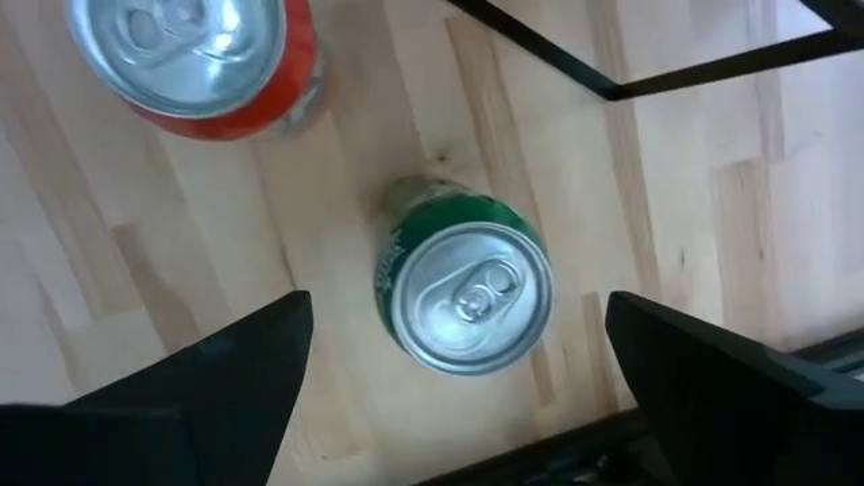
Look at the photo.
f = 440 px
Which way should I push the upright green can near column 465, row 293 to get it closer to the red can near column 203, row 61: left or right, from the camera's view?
left
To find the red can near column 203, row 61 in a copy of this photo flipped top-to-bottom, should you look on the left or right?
left
